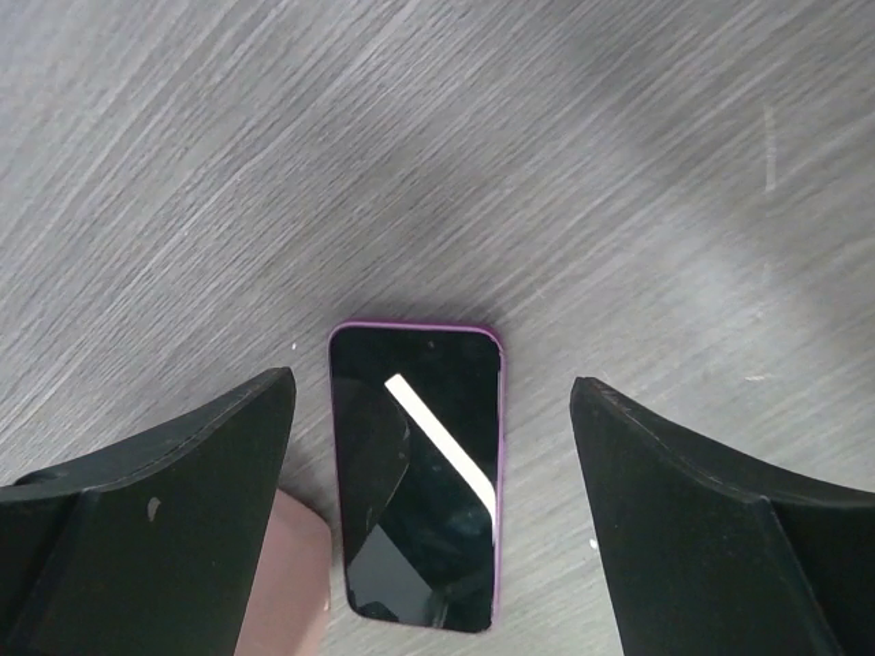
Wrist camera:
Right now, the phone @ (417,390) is 6.5 cm from the gripper tips.
